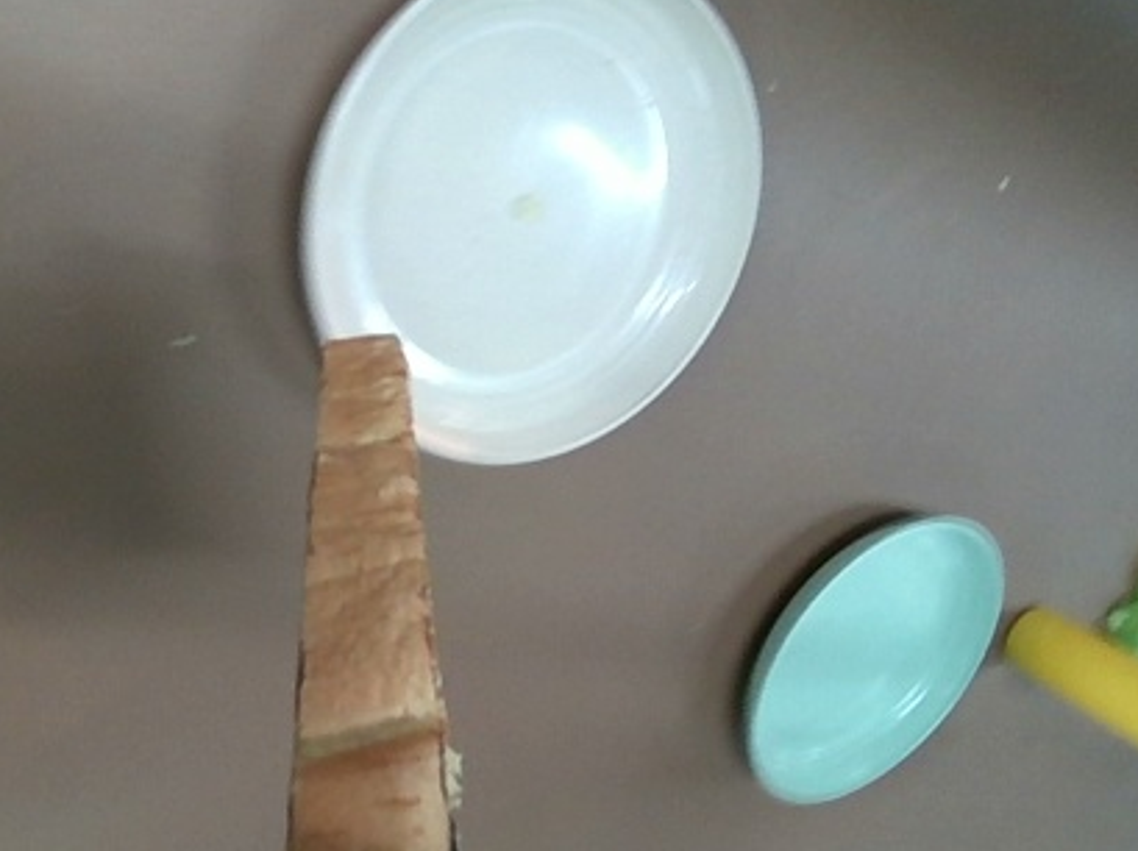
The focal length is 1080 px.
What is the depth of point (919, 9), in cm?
48.7
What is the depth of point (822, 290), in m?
0.532
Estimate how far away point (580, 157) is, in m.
0.428
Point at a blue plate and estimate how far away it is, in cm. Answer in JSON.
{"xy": [875, 649], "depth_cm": 67.6}
